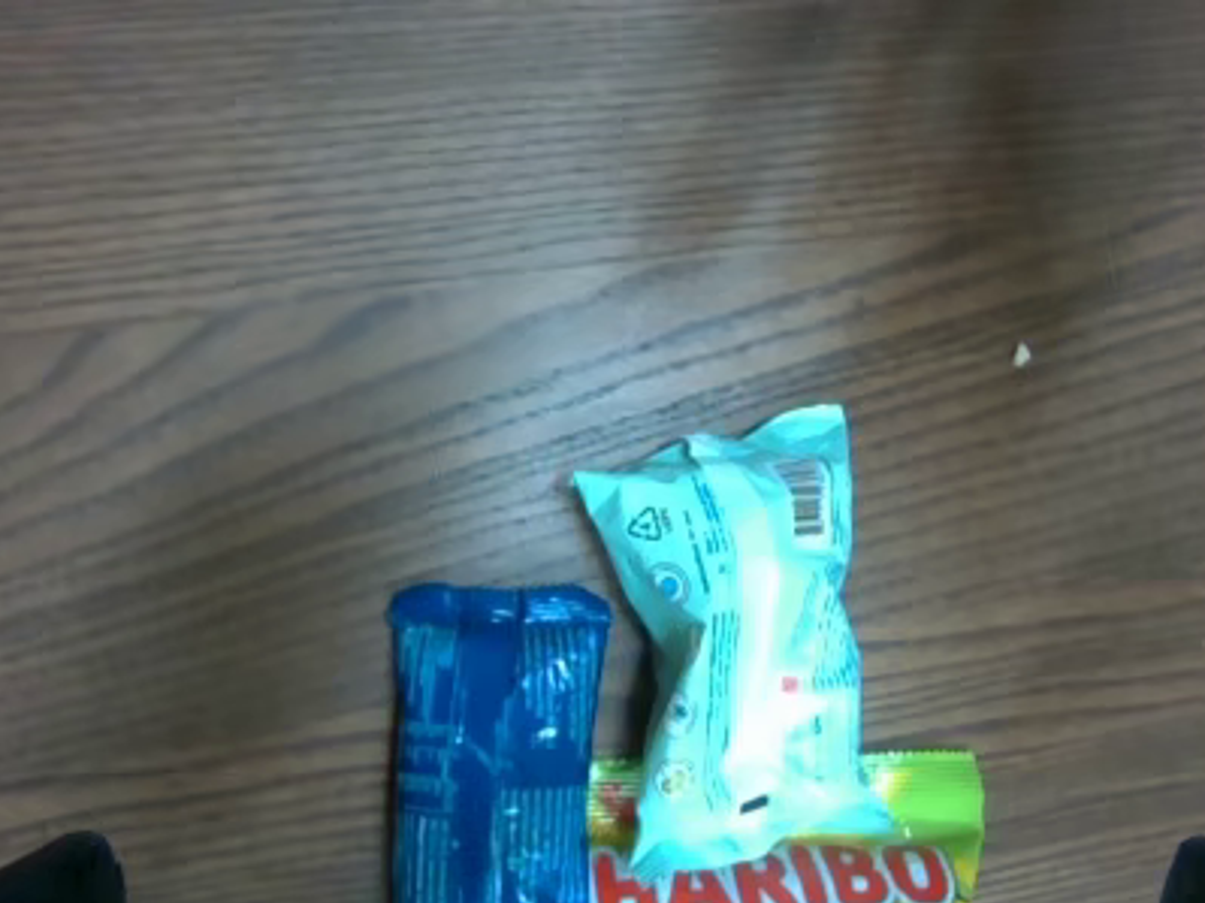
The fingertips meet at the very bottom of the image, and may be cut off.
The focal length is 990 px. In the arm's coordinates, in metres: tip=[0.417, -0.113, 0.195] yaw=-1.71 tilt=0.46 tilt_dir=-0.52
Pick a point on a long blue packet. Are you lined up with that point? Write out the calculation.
Long blue packet: at (496, 647)
Going straight down, the gripper lands at: (506, 649)
Error right in the picture ≈ -0.002 m
Error up in the picture ≈ 0.001 m
Picture right, in the arm's axes = (cos(yaw), sin(yaw)) = (cos(-1.71), sin(-1.71)) = (-0.139, -0.990)
Picture up, in the arm's axes = (-sin(yaw), cos(yaw)) = (0.990, -0.139)
Move = error right · picture right + error up · picture up = -0.002 · (-0.139, -0.990) + 0.001 · (0.990, -0.139) = (0.001, 0.002) m
Target = tip + move = (0.417, -0.113) + (0.001, 0.002) = (0.418, -0.111) m
Length of the move = √(0.001² + 0.002²) = 0.002 m
Lined up (within 0.02 m)? 0.002 < 0.02, so yes
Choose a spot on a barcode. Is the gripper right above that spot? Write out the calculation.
Barcode: at (798, 472)
Going straight down, the gripper lands at: (506, 649)
Error right in the picture ≈ 0.082 m
Error up in the picture ≈ 0.050 m
Picture right, in the arm's axes = (cos(yaw), sin(yaw)) = (cos(-1.71), sin(-1.71)) = (-0.139, -0.990)
Picture up, in the arm's axes = (-sin(yaw), cos(yaw)) = (0.990, -0.139)
Move = error right · picture right + error up · picture up = 0.082 · (-0.139, -0.990) + 0.050 · (0.990, -0.139) = (0.038, -0.088) m
Target = tip + move = (0.417, -0.113) + (0.038, -0.088) = (0.455, -0.201) m
Length of the move = √(0.038² + (-0.088)²) = 0.096 m
Lined up (within 0.02 m)? 0.096 ≥ 0.02, so no
